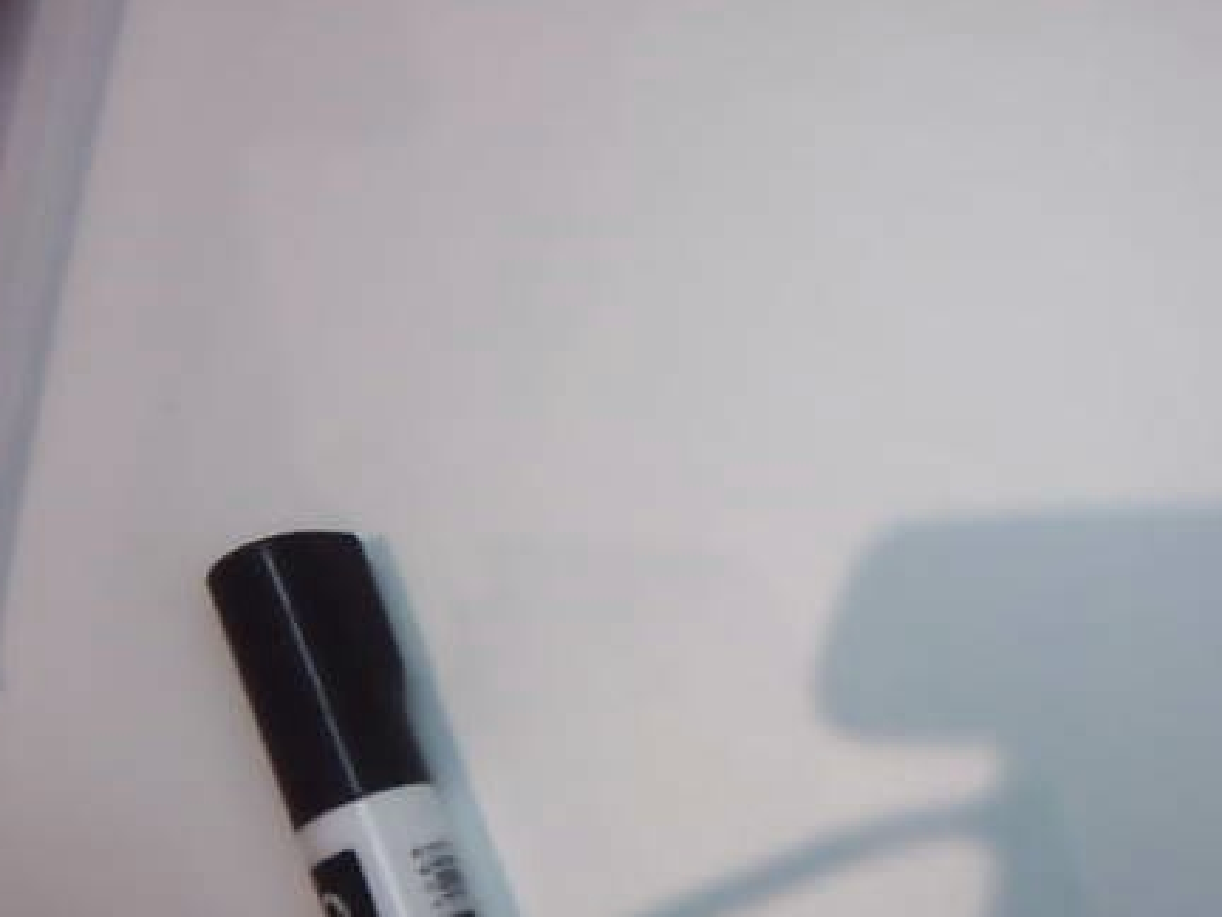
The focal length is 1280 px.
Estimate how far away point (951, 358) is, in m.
0.142
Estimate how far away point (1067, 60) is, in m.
0.145
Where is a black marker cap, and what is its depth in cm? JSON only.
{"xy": [295, 595], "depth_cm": 13.8}
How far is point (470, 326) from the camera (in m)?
0.153
